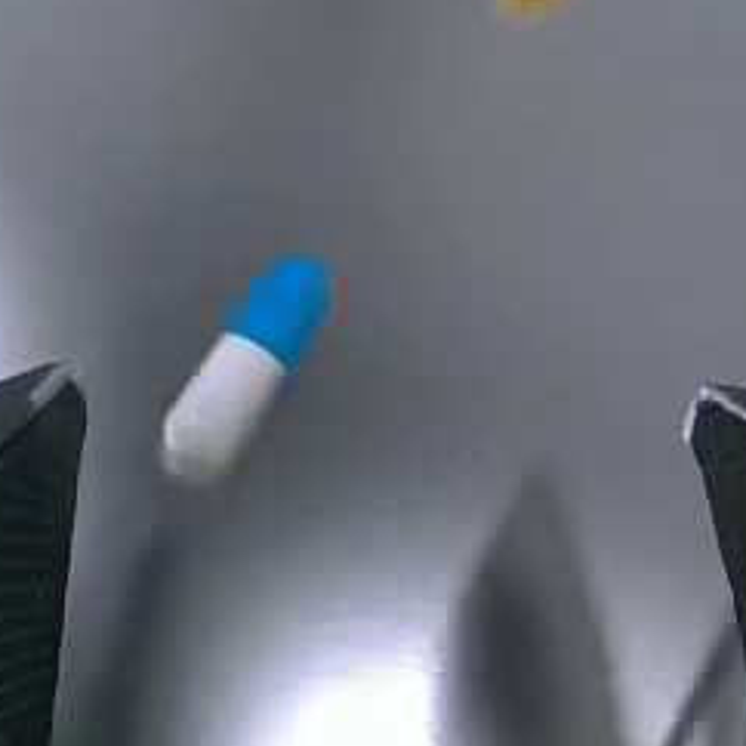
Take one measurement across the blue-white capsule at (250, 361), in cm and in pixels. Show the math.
Actual size ≈ 2.9 cm
Opposite edges: (177, 475), (314, 263)
Size in the image = √((314 − 177)² + (475 − 263)²) = 252 px
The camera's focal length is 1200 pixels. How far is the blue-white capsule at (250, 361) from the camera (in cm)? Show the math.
Depth = focal length × actual size ÷ size in the image = 1200 × 2.9 ÷ 252 = 13.8 cm
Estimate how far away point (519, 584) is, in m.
0.13
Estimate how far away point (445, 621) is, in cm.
12.3
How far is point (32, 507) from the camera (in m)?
0.09
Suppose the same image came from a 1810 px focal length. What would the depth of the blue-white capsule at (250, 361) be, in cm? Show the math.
Depth = focal length × actual size ÷ size in the image = 1810 × 2.9 ÷ 252 = 20.8 cm
